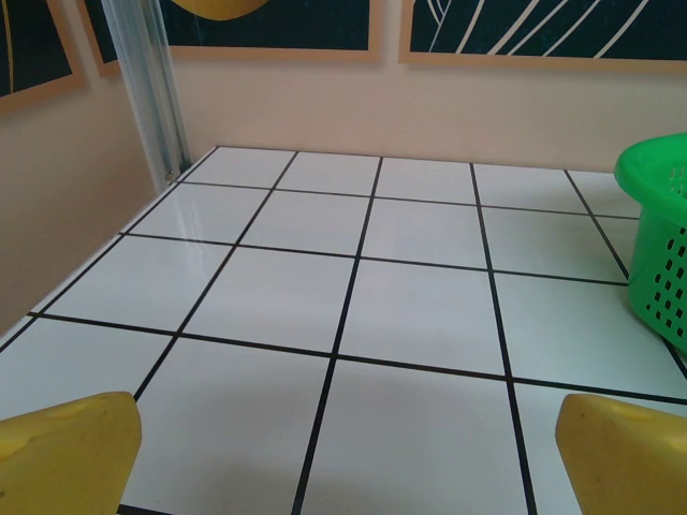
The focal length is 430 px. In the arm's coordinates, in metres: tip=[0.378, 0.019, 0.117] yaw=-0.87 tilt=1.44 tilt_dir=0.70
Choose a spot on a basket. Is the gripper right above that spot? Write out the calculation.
Basket: at (657, 247)
Spot straight below the gripper: below the picture
Offset right in the picture: about 0.176 m
Offset up in the picture: about 0.142 m
Picture right, in the arm's axes = (cos(yaw), sin(yaw)) = (cos(-0.87), sin(-0.87)) = (0.645, -0.764)
Picture up, in the arm's axes = (-sin(yaw), cos(yaw)) = (0.764, 0.645)
Move = offset right * picture right + offset up * picture up = 0.176 * (0.645, -0.764) + 0.142 * (0.764, 0.645) = (0.222, -0.043) m
Goal = tip + move = (0.378, 0.019) + (0.222, -0.043) = (0.600, -0.024) m
Distance to move = sqrt(0.222^2 + (-0.043)^2) = 0.226 m
Lined up (within 0.02 m)? 0.226 >= 0.02, so no
